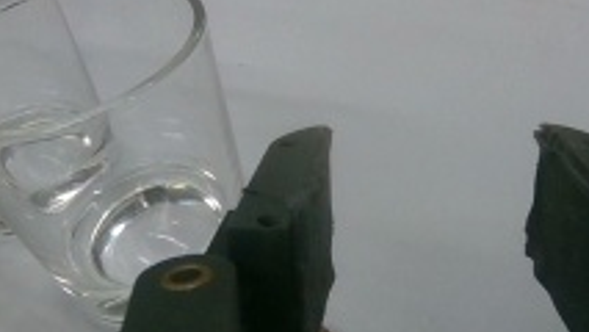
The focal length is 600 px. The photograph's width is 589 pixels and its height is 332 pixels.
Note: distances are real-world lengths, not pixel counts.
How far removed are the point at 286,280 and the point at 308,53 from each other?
0.744 feet

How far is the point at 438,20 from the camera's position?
0.964 feet

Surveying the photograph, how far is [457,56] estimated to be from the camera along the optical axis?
0.270 m

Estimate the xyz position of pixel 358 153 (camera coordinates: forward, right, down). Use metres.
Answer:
(0.236, 0.026, -0.005)

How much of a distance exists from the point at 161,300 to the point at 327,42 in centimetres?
24.3

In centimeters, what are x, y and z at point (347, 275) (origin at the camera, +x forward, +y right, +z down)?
(19.6, 1.8, 3.5)

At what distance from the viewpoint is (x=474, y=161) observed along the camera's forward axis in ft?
0.726

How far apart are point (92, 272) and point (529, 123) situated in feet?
0.542

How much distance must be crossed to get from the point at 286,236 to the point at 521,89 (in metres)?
0.201

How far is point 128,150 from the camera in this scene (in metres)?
0.147

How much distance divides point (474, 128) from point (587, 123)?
0.149ft

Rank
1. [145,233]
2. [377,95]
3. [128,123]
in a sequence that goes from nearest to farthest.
[128,123] < [145,233] < [377,95]

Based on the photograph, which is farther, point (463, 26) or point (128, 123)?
point (463, 26)

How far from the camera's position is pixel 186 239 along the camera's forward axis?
177 mm

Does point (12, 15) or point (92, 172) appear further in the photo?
point (12, 15)

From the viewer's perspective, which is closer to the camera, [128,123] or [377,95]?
[128,123]

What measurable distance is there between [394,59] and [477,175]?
8.3 cm

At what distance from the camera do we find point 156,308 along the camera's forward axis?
66mm

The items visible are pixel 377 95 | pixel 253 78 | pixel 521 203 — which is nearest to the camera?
pixel 521 203

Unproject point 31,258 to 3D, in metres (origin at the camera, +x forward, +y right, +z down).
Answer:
(0.228, -0.091, 0.032)

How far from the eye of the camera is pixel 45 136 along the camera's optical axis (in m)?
0.138

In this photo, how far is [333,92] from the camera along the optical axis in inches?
10.49

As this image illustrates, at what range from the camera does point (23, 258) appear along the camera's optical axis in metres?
0.229
